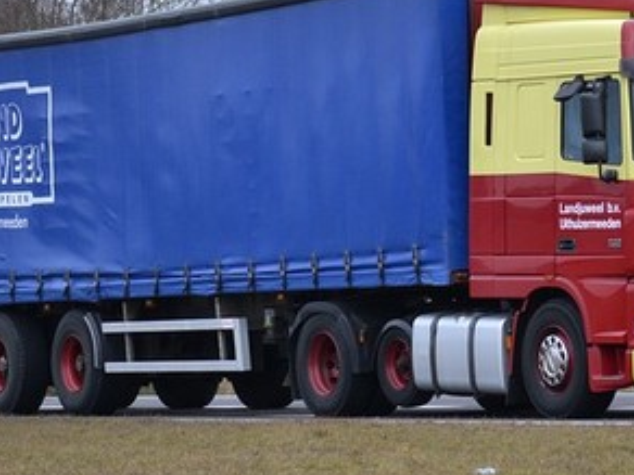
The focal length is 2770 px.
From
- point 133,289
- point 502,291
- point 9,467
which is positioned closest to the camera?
point 9,467

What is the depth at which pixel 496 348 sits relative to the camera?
24564 mm

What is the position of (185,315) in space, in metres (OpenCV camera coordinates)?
(-1.39, 0.83, 29.37)

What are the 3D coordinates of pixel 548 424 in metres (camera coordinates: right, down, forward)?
(1.90, 1.54, 22.78)

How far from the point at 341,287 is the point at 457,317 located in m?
1.51

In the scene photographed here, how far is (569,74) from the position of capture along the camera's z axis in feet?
78.2

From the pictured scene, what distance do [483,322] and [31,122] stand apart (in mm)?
8054

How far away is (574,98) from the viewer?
2362cm

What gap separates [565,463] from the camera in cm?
1808

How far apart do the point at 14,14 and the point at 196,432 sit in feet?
149

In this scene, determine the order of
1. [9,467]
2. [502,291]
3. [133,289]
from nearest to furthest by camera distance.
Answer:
[9,467] → [502,291] → [133,289]

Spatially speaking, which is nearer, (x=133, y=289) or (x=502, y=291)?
(x=502, y=291)

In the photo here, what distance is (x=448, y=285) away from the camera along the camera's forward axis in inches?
983

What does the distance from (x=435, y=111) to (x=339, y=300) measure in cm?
269

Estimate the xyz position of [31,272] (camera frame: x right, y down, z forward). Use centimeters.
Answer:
(-317, 38, 3087)

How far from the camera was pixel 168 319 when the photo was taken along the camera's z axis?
29.5 metres

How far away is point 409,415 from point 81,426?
10.7ft

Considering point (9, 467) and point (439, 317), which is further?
point (439, 317)

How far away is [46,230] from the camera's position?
30700 mm

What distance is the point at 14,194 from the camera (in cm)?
3119

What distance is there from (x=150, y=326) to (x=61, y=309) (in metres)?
2.23

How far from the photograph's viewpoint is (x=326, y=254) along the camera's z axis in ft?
86.6
